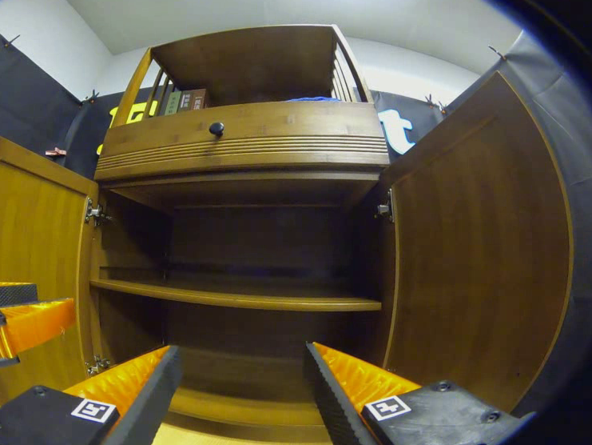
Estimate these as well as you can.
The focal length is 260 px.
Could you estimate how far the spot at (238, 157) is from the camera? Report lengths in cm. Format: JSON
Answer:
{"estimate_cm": 39.9}
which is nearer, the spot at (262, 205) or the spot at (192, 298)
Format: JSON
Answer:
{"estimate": "spot at (192, 298)"}
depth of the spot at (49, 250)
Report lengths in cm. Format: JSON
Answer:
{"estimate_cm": 26.3}
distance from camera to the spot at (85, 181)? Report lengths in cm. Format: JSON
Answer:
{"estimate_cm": 35.7}
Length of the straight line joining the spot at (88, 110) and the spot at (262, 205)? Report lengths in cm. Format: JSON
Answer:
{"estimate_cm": 109.7}
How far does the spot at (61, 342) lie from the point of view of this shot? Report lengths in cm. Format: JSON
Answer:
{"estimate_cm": 26.0}
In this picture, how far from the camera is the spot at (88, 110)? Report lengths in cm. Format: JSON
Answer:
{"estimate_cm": 85.2}
